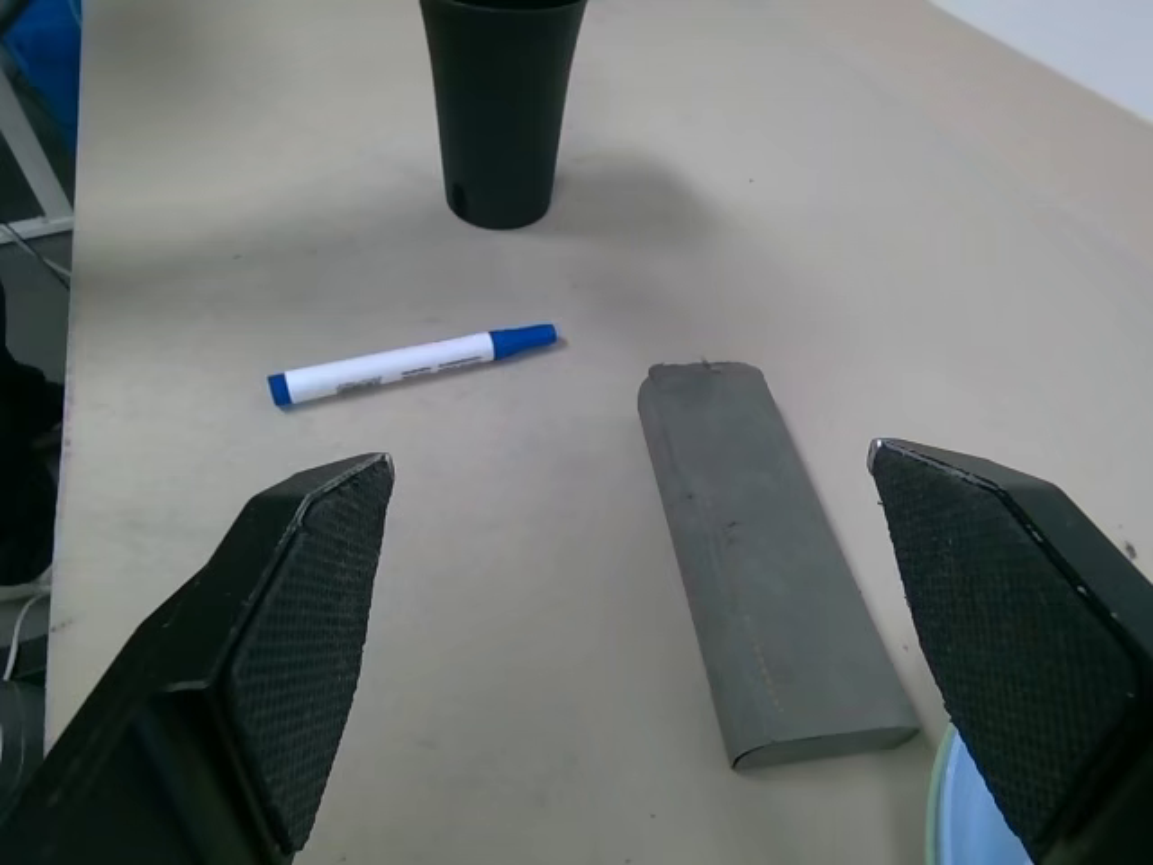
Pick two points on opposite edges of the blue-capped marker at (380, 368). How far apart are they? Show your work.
Physical size ≈ 12.7 cm
Edge pixels: (270, 392), (556, 331)
Size in pixels = √((556 − 270)² + (392 − 331)²) = 292 px
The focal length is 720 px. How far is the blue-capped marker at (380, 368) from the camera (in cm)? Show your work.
Distance = focal length × physical size ÷ size in pixels = 720 × 12.7 ÷ 292 = 31.3 cm
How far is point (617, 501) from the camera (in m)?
0.28
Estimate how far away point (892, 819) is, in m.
0.21
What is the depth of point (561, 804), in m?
0.21
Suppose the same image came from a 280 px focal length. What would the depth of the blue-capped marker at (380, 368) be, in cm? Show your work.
Distance = focal length × physical size ÷ size in pixels = 280 × 12.7 ÷ 292 = 12.2 cm
